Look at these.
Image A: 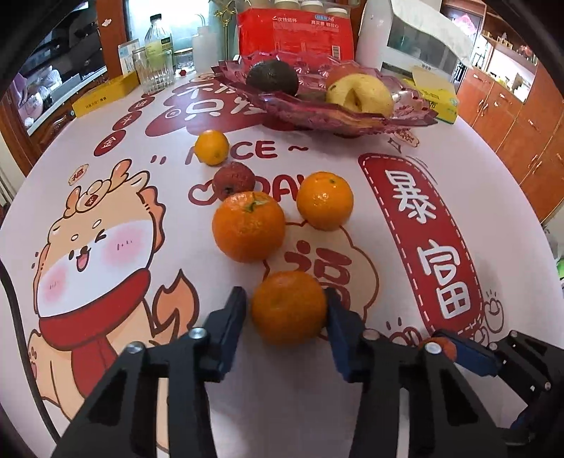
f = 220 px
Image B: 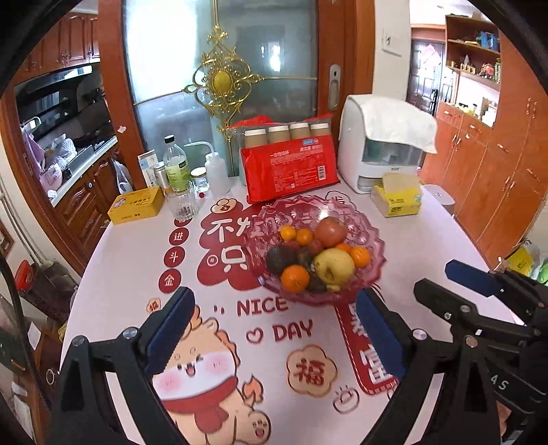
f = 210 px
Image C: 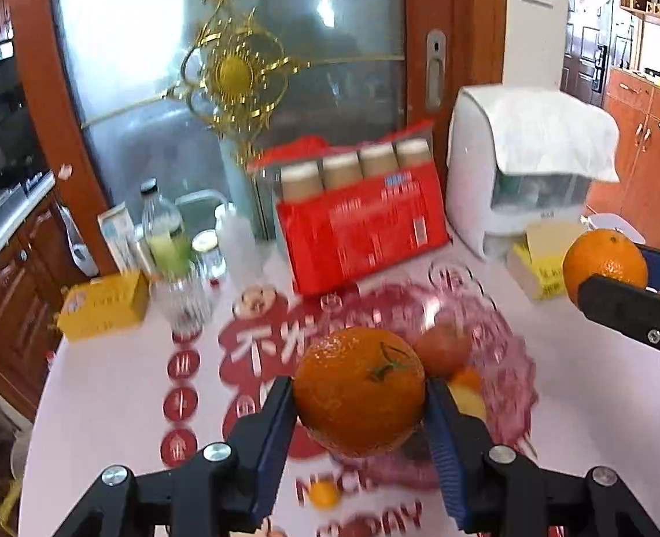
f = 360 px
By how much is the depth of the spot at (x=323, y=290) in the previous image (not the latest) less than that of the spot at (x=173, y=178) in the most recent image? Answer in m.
0.281 metres
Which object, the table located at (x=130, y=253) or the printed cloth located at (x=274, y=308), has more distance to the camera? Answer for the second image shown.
the table
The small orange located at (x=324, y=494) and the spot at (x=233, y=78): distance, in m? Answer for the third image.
0.607 metres
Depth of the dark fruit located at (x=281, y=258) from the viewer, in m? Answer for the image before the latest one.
0.353 metres
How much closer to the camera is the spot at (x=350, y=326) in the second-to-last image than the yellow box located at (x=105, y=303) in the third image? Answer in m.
0.207 metres
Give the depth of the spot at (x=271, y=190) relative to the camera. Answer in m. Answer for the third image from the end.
0.175 metres
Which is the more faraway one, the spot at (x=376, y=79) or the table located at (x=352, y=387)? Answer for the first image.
the spot at (x=376, y=79)
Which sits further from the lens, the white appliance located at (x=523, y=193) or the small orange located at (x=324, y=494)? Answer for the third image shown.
the white appliance
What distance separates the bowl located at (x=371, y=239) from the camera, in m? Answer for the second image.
0.398 metres
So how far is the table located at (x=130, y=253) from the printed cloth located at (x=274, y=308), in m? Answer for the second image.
0.397 metres
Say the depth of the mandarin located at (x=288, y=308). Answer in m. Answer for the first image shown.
0.095 metres
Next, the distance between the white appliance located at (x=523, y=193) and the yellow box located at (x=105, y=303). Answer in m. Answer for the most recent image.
0.732 metres
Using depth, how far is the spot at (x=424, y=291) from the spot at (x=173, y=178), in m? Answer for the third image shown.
0.495 metres
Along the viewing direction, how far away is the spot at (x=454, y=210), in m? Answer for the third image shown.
0.620 metres
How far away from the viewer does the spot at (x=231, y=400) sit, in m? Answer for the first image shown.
0.094 metres
